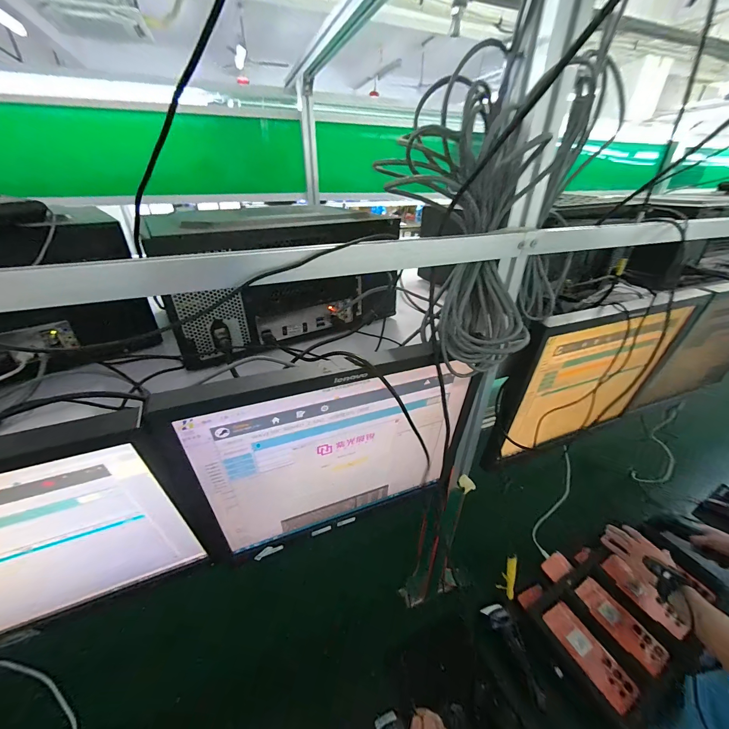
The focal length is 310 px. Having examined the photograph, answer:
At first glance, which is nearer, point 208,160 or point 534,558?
point 534,558

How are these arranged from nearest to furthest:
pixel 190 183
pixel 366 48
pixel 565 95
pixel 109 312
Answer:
1. pixel 565 95
2. pixel 109 312
3. pixel 366 48
4. pixel 190 183

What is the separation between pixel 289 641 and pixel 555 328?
0.711 m

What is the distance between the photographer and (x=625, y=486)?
1003mm

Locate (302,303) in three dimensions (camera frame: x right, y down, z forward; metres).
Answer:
(-0.093, -0.092, 0.464)

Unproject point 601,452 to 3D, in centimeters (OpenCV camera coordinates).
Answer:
(83.6, 31.0, 109.4)

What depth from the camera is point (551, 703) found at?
57.2cm

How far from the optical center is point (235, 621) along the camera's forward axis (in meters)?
0.571

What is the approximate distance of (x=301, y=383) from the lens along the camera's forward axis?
1.011 ft

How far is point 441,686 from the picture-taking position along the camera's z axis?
1.992ft

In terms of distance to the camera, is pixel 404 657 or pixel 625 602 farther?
pixel 625 602

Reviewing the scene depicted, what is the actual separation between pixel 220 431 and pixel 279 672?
0.551 meters

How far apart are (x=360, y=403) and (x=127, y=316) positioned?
37.2 cm

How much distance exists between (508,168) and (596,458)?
1176 mm

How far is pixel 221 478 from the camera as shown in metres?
0.341

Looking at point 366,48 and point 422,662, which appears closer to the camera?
point 422,662

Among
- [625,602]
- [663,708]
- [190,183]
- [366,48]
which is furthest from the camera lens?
[190,183]

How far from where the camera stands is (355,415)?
1.205ft

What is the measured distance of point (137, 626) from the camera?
48.2 centimetres

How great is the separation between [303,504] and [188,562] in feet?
0.560

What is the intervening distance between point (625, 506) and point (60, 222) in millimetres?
1469

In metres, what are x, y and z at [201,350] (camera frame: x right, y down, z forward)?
(-0.216, -0.019, 0.411)

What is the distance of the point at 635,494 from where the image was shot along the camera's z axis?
3.159ft
